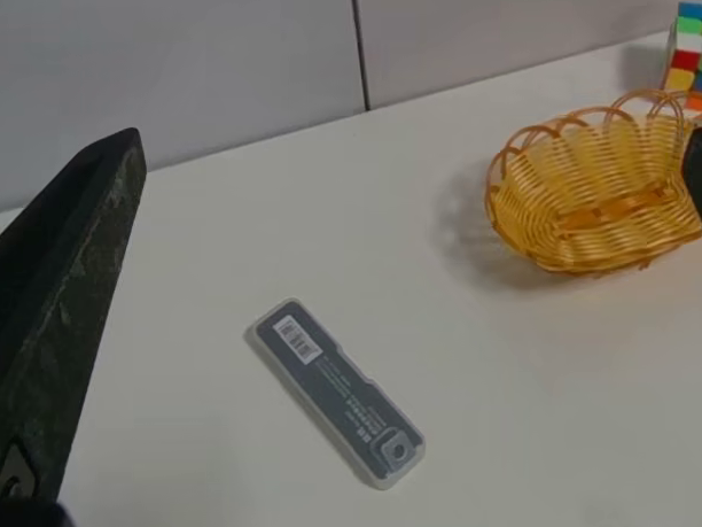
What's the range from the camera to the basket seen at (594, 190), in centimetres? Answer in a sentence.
The estimated depth of the basket seen at (594, 190) from the camera is 47.6 centimetres.
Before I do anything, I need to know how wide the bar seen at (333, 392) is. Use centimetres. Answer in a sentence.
The breadth of the bar seen at (333, 392) is about 3.6 centimetres.
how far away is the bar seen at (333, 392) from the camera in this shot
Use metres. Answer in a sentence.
The estimated depth of the bar seen at (333, 392) from the camera is 0.424 metres.
